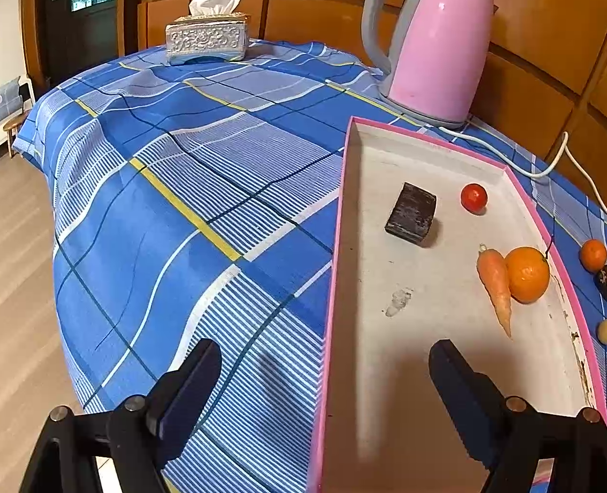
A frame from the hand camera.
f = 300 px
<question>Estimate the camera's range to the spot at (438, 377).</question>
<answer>The camera is separated from the spot at (438, 377) by 9.2 centimetres.</answer>
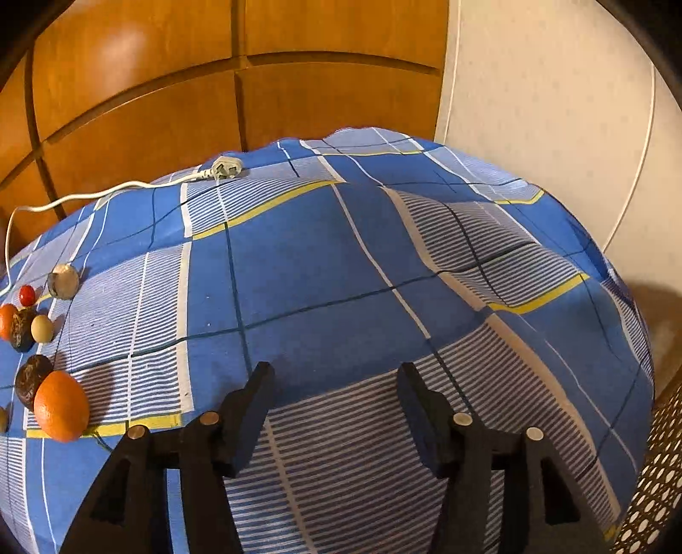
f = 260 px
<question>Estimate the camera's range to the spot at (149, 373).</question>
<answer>The camera is separated from the spot at (149, 373) by 11.6 centimetres.</answer>
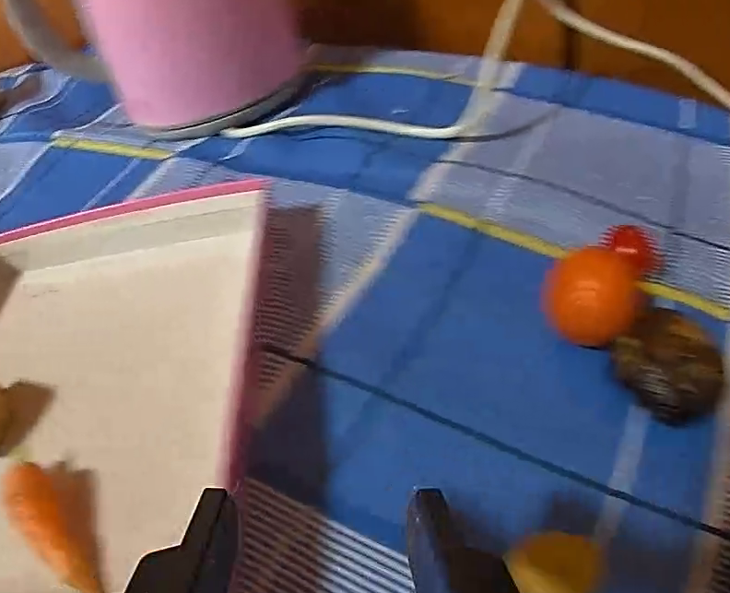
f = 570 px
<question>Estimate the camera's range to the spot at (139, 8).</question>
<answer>The camera is separated from the spot at (139, 8) by 31.4 centimetres.</answer>
